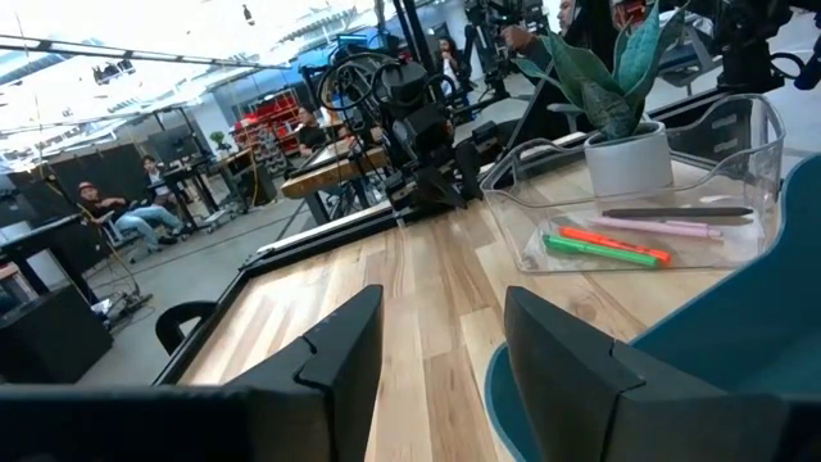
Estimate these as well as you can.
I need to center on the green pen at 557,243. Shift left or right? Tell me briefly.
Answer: Right, judging by the image.
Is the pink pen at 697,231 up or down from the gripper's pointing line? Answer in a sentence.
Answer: In the gripper's own frame, the vertical direction toward the pink pen at 697,231 is down.
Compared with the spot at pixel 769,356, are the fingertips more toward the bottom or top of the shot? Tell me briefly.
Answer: The fingertips are closer to the top edge than the spot at pixel 769,356.
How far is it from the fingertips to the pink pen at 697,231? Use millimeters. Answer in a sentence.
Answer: The fingertips are 409 millimetres from the pink pen at 697,231.
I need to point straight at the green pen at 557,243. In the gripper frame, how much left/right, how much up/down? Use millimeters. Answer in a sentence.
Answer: The alignment correction needed for the green pen at 557,243 in the gripper's own frame is 155 millimetres to the right and 117 millimetres down.
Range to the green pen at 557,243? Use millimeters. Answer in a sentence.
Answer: The depth is 479 millimetres.
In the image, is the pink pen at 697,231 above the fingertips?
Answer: Yes.
